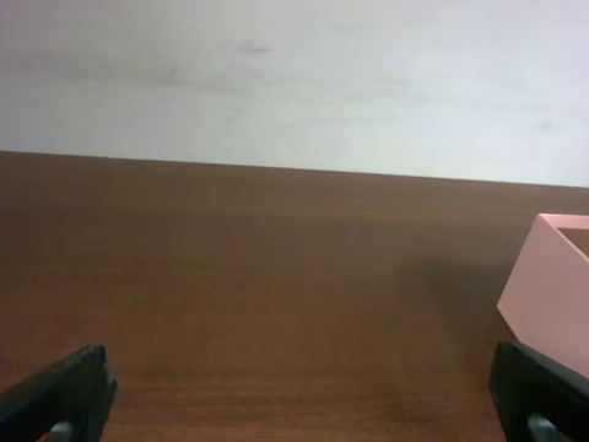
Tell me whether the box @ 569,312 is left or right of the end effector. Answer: right
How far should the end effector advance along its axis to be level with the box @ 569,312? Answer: 161 mm
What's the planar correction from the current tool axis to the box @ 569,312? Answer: right by 194 mm / down by 115 mm
